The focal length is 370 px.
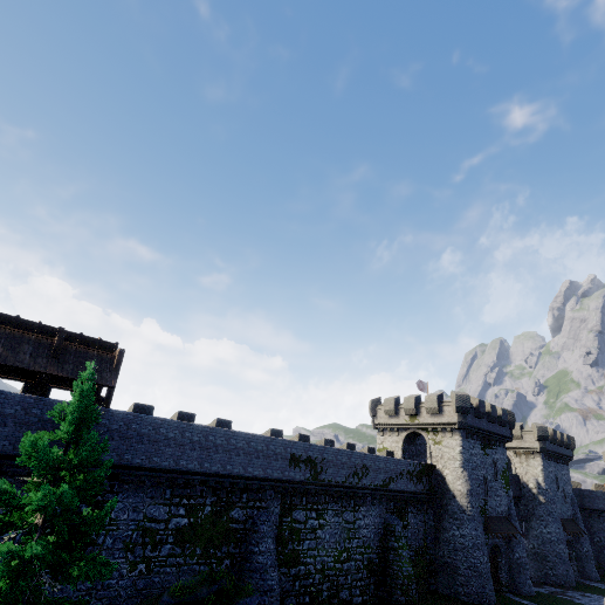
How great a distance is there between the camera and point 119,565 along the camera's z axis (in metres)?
17.1

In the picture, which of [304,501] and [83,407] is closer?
[83,407]

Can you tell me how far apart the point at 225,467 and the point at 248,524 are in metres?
4.09

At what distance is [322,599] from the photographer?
78.9 feet

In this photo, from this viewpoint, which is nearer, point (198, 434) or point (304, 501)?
point (198, 434)

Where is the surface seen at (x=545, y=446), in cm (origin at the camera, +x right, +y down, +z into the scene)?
(3019, 1814, 4673)

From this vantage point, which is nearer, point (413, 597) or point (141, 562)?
point (141, 562)

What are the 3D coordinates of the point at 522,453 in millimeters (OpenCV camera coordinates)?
(28199, 19650, 48115)

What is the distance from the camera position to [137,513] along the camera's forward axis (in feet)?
59.7

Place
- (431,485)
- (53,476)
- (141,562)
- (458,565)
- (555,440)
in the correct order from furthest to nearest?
(555,440) > (431,485) > (458,565) > (141,562) > (53,476)

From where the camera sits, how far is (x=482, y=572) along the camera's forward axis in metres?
30.1

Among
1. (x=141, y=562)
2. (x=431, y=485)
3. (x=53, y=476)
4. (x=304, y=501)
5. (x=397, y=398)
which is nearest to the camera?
(x=53, y=476)

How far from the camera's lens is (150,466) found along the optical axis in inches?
737

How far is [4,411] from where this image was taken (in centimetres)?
1547

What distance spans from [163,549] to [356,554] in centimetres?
1535

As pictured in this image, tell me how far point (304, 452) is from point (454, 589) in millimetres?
18811

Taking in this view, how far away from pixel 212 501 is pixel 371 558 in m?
15.1

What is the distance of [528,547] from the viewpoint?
144 feet

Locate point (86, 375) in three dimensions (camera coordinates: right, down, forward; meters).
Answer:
(-7.26, 2.48, 12.12)

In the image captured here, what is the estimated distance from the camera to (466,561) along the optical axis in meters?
30.4

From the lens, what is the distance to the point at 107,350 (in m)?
20.9

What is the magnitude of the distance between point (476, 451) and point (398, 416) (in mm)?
8016

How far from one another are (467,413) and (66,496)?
34300mm
